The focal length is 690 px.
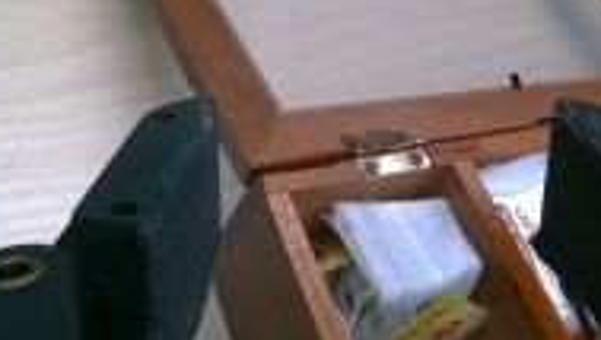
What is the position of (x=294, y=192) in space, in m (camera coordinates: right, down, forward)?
(-0.001, 0.005, 0.178)

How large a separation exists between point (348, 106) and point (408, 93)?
0.088 m

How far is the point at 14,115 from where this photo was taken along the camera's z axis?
0.218 meters

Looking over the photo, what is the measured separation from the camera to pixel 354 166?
190 millimetres

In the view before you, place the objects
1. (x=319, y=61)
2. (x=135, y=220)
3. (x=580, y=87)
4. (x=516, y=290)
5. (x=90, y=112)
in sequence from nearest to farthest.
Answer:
(x=135, y=220) → (x=516, y=290) → (x=90, y=112) → (x=580, y=87) → (x=319, y=61)

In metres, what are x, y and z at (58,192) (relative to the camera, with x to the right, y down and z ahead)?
(-0.072, 0.006, 0.210)

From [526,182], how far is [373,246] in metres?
0.077

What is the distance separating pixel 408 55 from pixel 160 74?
11.4cm

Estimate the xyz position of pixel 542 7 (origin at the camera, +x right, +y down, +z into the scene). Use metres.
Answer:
(0.133, -0.089, 0.368)

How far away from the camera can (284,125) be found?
0.194 meters

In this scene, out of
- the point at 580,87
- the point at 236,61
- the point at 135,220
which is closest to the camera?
the point at 135,220

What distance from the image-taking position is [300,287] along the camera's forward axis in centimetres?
16.4

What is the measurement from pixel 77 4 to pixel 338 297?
0.145 m

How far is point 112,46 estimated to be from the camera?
0.810 feet

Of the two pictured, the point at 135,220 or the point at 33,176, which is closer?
the point at 135,220

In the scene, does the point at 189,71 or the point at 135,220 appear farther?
the point at 189,71

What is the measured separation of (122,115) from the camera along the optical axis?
0.232 meters

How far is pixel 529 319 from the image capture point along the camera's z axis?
0.608 ft

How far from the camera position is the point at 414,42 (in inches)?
12.24

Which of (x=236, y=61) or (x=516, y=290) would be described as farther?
(x=236, y=61)

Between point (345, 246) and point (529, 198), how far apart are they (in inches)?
2.91

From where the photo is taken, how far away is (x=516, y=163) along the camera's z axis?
222 millimetres

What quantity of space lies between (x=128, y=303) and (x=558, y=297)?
6.71 inches
